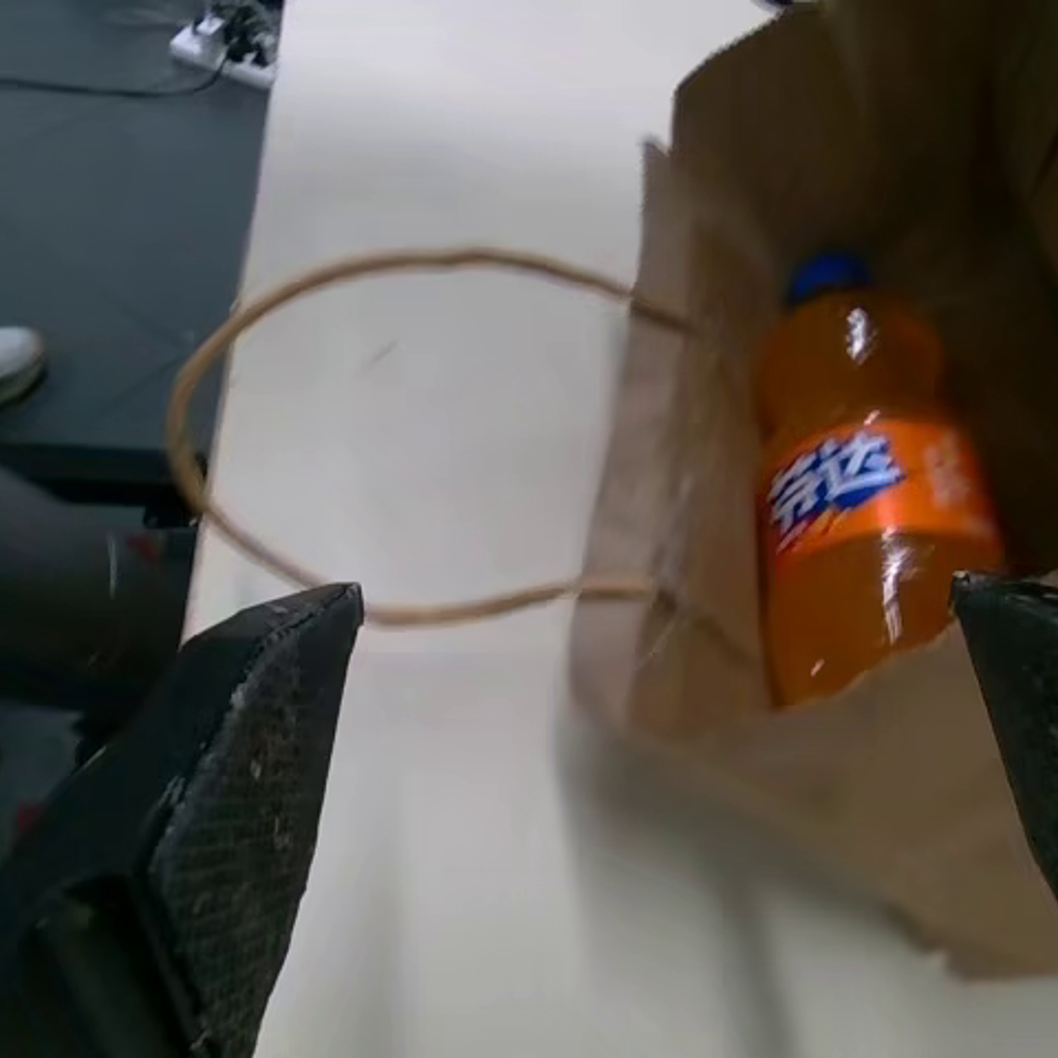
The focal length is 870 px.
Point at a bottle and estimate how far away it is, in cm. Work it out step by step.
Pixel: (873, 501)
Opposite edges: (762, 483), (978, 471)
Size in the image = sqrt((978 - 762)^2 + (483 - 471)^2) = 216 px
Real size: about 5.5 cm
Distance = focal length * real size / size in the image = 870 * 5.5 / 216 = 22.2 cm
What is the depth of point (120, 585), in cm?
41.7
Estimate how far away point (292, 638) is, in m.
0.082
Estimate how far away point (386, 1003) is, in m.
0.170
